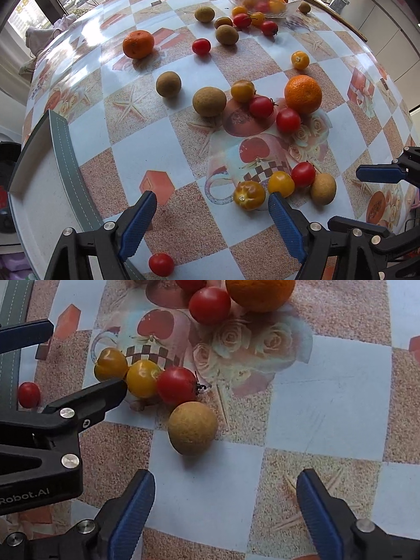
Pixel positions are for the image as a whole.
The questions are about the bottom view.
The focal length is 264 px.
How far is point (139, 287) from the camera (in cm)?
16.3
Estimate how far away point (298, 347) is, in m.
0.135
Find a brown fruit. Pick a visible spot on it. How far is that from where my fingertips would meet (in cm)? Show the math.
Where the fingertips would meet: at (227, 479), depth ≈ 12.9 cm
Brown fruit: at (193, 430), depth ≈ 12.5 cm
Ahead = object depth - fingertip depth = 12.5 - 12.9 = -0.4 cm
Right of the fingertips ≈ -1.6 cm
Down from the fingertips ≈ -2.6 cm
Straight-line distance = sqrt(ahead^2 + right^2 + down^2) = sqrt((-0.4)^2 + (-1.6)^2 + (-2.6)^2) = 3.1 cm
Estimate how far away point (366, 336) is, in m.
0.126
